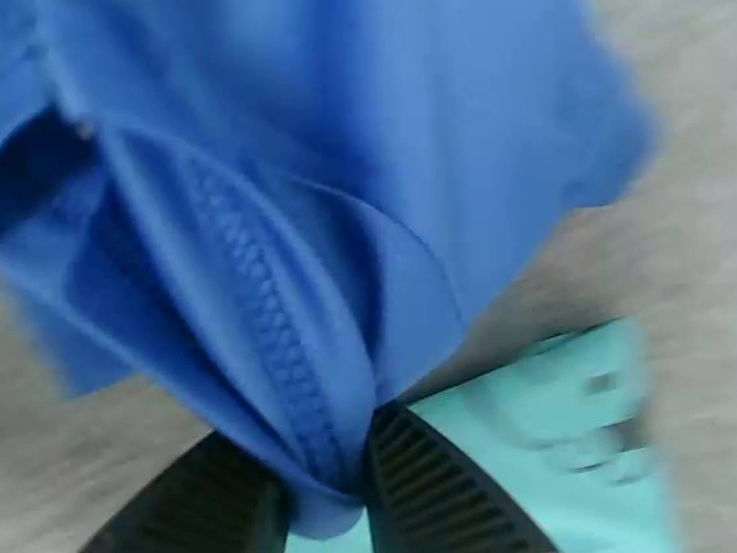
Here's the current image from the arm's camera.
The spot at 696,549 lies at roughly 31.4 cm from the camera.
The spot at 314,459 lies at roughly 11.5 cm from the camera.
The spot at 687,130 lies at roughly 22.6 cm from the camera.
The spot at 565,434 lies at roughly 23.6 cm from the camera.
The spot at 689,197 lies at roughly 23.7 cm from the camera.
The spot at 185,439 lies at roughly 22.9 cm from the camera.
